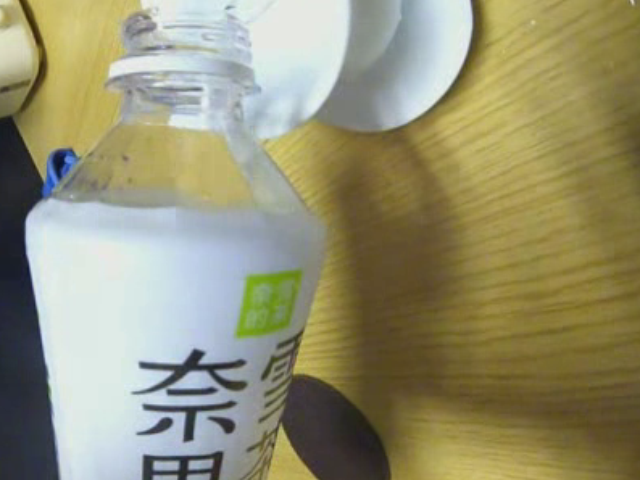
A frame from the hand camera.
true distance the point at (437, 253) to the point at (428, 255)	5 millimeters
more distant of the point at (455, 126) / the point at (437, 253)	the point at (437, 253)
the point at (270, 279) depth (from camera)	89 millimeters
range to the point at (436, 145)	193 millimeters
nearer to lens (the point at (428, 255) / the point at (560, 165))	the point at (560, 165)
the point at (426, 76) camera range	171 millimeters
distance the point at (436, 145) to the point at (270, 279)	127 millimeters
